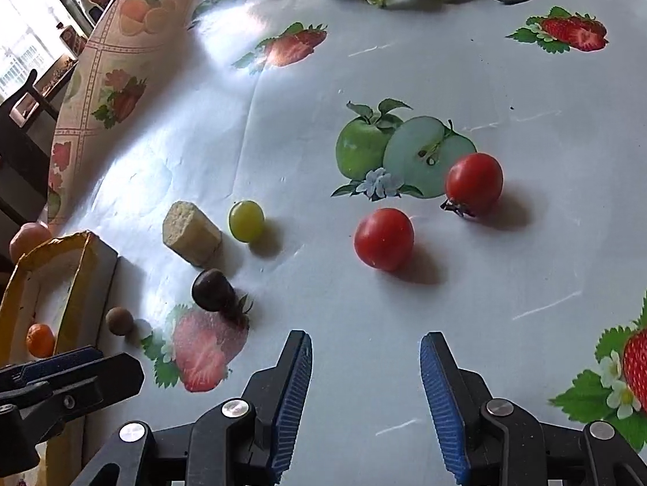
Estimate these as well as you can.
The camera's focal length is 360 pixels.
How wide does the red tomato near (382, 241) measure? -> around 2.9 cm
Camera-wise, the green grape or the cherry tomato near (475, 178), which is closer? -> the cherry tomato
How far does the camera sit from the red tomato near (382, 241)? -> around 17.0 cm
